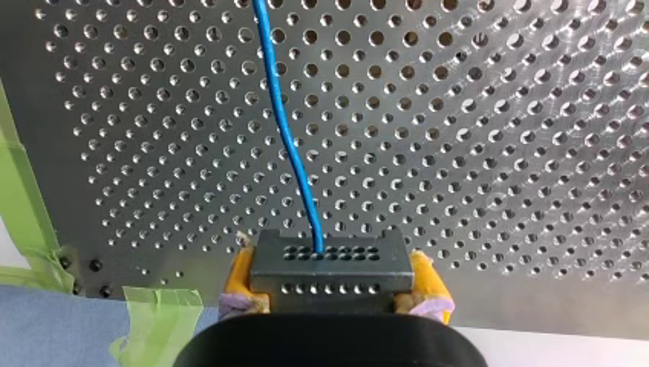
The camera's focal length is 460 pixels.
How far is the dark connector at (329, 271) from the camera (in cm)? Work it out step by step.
Real span ≈ 4.1 cm
Edges: (248, 271), (412, 271)
Span in pixels = 412 - 248 = 164 px
Depth = focal length * real span / span in pixels = 460 * 4.1 / 164 = 11.5 cm
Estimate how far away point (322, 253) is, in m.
0.12
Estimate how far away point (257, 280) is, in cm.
11.4
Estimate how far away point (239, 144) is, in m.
0.32
